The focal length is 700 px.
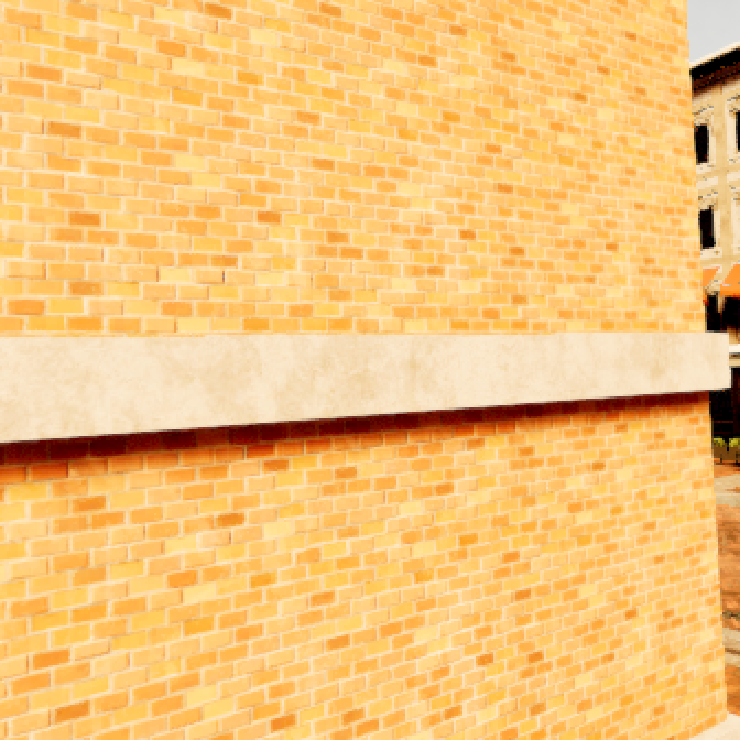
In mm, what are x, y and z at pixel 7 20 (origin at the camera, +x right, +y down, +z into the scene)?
(-1426, -1385, 2783)

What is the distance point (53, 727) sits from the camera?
2.85 m

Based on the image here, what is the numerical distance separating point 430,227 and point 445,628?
211cm

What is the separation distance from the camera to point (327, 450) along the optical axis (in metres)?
3.43

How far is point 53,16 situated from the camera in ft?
9.39

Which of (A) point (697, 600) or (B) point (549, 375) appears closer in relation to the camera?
(B) point (549, 375)

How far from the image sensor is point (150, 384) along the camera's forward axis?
2.93 m

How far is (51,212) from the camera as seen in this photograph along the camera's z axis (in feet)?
9.37

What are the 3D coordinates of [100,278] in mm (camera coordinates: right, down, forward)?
(-1106, -384, 2942)

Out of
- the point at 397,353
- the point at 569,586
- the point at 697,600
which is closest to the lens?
the point at 397,353

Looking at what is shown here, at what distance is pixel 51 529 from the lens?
2.85 metres

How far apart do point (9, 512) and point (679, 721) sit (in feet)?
13.8

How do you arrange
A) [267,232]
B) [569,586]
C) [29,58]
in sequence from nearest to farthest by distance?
[29,58]
[267,232]
[569,586]

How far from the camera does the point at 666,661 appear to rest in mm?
4564

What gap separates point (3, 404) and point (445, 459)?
2095 mm

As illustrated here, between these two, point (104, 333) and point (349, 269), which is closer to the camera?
point (104, 333)

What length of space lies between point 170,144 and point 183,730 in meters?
2.50

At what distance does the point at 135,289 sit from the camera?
3008 mm

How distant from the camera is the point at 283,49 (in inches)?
132

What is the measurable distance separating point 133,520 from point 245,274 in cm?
116

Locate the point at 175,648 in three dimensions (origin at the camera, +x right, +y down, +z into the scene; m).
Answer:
(-0.81, 1.16, 3.07)

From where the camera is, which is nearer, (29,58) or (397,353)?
(29,58)

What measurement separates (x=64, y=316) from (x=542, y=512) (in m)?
2.73
